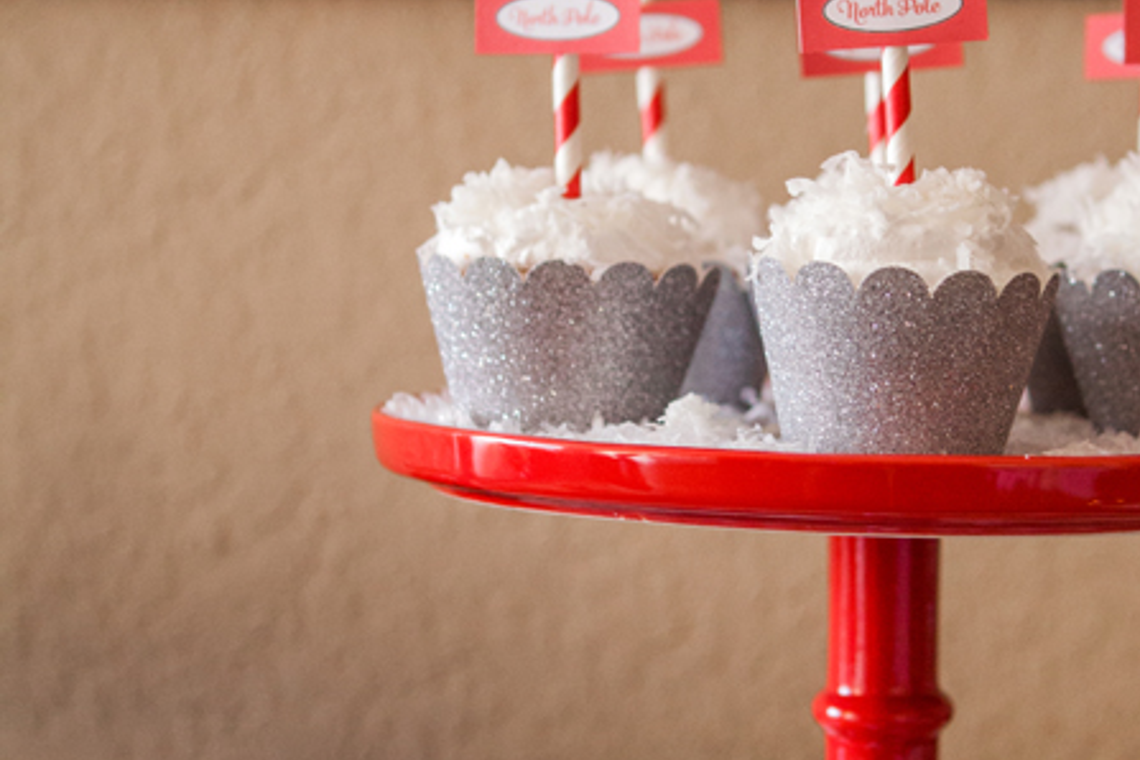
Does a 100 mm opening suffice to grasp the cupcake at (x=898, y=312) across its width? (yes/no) yes
